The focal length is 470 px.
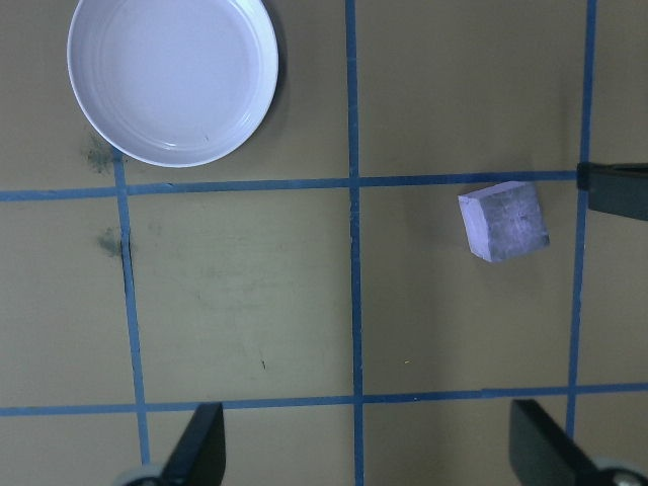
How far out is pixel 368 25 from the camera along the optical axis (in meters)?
0.466

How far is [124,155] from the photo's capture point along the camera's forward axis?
480 mm

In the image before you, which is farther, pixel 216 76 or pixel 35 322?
pixel 35 322

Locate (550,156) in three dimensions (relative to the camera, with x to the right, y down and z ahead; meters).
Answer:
(0.231, -0.088, 0.489)

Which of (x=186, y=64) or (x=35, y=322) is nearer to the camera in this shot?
(x=186, y=64)

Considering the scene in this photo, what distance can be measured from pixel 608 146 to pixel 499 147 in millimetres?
115

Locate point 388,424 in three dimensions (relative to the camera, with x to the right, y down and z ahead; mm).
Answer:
(66, 209, 530)

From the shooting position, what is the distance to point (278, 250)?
19.61 inches

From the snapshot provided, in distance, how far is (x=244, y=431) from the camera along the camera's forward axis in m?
0.528

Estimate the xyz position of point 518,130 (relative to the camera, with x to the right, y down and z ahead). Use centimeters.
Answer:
(19.6, -11.4, 48.4)

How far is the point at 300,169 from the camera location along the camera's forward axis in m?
0.486

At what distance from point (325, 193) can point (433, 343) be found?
0.204 metres

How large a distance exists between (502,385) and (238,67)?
444 millimetres

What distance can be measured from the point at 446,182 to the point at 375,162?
0.254 ft

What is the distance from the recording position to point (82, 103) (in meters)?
0.445

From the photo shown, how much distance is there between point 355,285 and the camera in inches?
19.90

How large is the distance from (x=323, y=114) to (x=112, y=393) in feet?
1.250

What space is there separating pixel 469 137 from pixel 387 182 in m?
0.096

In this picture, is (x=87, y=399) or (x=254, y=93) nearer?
(x=254, y=93)

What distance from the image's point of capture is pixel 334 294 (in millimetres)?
506

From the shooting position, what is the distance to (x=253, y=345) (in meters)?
0.513
